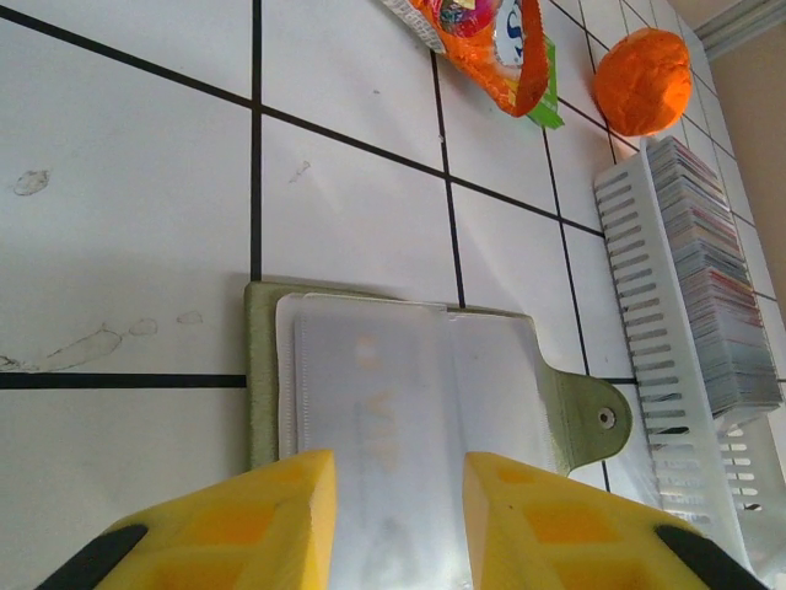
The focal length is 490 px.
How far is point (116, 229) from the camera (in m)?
0.136
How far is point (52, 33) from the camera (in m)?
0.138
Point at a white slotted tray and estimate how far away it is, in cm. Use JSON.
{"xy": [694, 488], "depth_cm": 27.2}
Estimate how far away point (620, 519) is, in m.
0.066
